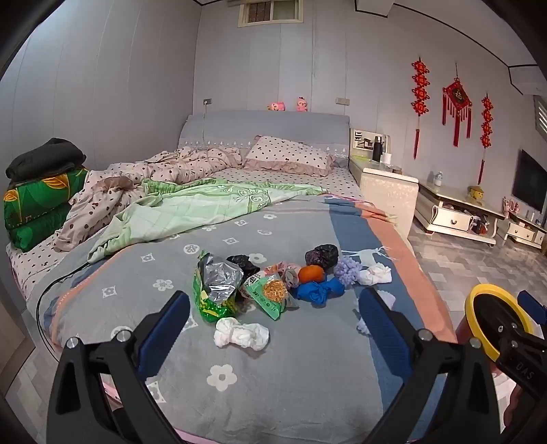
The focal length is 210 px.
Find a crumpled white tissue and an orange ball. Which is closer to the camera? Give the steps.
Crumpled white tissue: pixel (241, 335), depth ≈ 27.3 cm
Orange ball: pixel (310, 273), depth ≈ 41.0 cm
Compare the depths: 27.3 < 41.0
Closer: crumpled white tissue
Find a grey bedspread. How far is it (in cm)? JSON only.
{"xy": [273, 368], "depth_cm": 25.2}
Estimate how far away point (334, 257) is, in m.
0.461
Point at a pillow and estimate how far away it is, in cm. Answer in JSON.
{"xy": [291, 153], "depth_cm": 175.6}
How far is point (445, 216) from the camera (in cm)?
163.2
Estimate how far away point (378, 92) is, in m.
1.813
